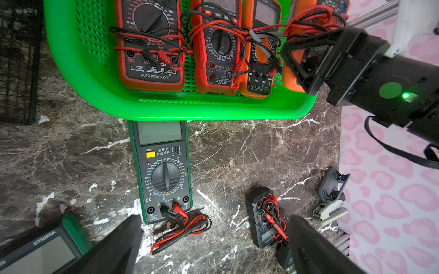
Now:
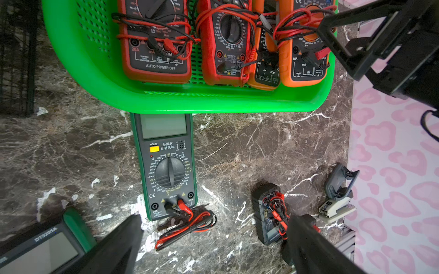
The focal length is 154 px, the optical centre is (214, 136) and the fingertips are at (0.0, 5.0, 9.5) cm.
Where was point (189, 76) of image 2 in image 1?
[183, 85]
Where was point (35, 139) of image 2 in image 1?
[36, 146]
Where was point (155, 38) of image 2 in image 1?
[150, 50]
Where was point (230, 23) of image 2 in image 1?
[221, 37]
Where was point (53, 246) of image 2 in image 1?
[51, 249]
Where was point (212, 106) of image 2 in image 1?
[203, 113]
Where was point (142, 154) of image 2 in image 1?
[139, 160]
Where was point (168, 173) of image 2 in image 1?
[163, 177]
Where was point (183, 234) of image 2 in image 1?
[178, 237]
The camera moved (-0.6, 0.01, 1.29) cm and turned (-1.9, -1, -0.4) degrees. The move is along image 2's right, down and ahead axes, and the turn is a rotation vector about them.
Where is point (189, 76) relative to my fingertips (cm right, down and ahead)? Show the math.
In image 1: (183, 85)
Lens distortion: small
Corrected for the turn = (183, 85) rotated by (1.9, 1, 0.4) degrees = (186, 79)
Parallax in x = 186 - 189 = -3 px, too small to triangulate
Depth by eye: about 21.7 cm
Right of the camera: about -3.5 cm
Down from the camera: about -8.0 cm
Offset = (right, down, depth) - fingertips = (-3.5, -8.0, 21.7) - (0.0, 5.0, 9.5) = (-3.5, -13.0, 12.2) cm
Between the fingers? no
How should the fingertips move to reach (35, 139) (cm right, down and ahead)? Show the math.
In image 1: (36, 146)
Lens distortion: small
Corrected for the turn = (36, 146) rotated by (1.9, 1, 0.4) degrees = (42, 140)
Parallax in x = 42 - 35 = 7 px, too small to triangulate
Depth by eye: about 18.5 cm
Right of the camera = (x - centre x) * depth / focal length = (35 - 214) * 18.5 / 154 = -21.5 cm
Down from the camera = (y - centre y) * depth / focal length = (139 - 136) * 18.5 / 154 = 0.4 cm
Offset = (right, down, depth) - fingertips = (-21.5, 0.4, 18.5) - (0.0, 5.0, 9.5) = (-21.5, -4.6, 9.0) cm
Between the fingers? no
